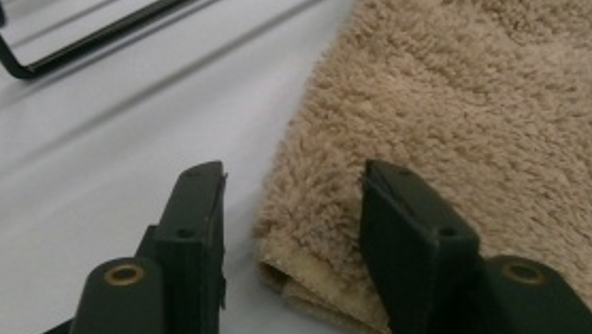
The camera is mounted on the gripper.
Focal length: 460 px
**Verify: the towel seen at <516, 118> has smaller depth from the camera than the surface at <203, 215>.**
Nope.

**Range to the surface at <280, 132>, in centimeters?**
Somewhere near 14 cm.

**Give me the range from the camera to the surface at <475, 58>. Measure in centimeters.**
The depth is 13 cm.

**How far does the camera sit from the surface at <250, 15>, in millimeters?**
About 154 mm from the camera.

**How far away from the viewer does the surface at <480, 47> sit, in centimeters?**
About 13 cm from the camera.

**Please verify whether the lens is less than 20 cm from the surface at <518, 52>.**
Yep.

